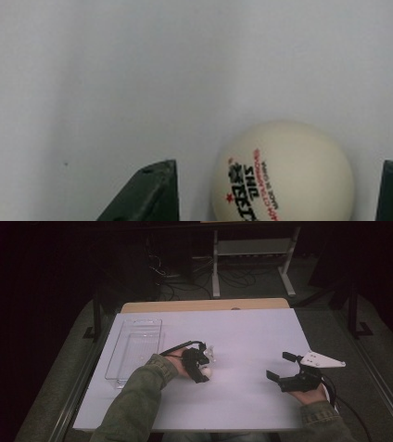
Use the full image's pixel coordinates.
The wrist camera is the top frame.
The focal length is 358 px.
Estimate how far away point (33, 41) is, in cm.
14.3
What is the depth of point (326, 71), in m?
0.131
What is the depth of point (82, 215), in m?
0.135
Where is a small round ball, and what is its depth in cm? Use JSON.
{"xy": [283, 192], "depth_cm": 8.0}
